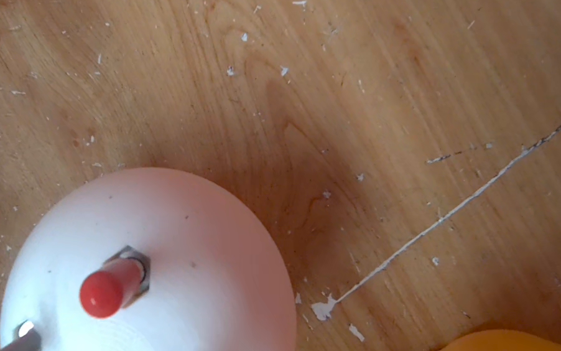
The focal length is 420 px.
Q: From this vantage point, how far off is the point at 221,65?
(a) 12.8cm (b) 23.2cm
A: (b) 23.2cm
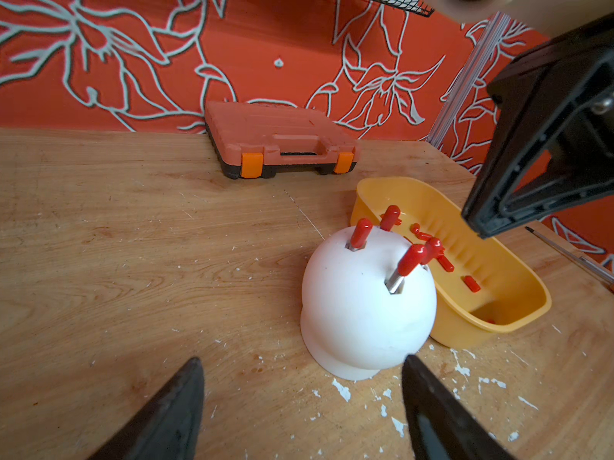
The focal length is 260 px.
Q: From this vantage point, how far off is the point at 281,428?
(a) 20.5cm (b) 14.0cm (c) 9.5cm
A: (a) 20.5cm
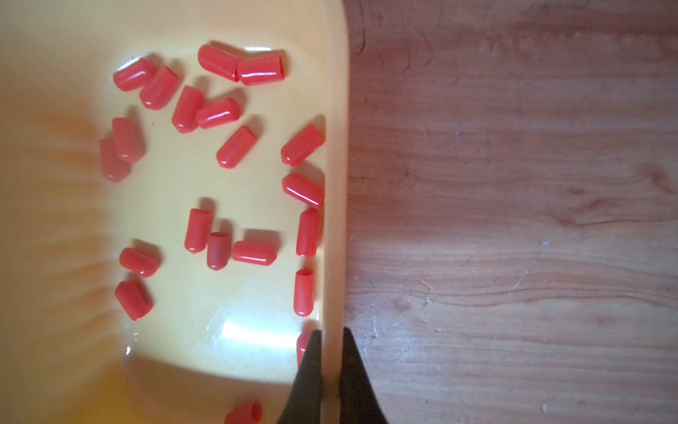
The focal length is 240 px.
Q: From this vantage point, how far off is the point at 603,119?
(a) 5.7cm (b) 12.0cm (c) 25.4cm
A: (b) 12.0cm
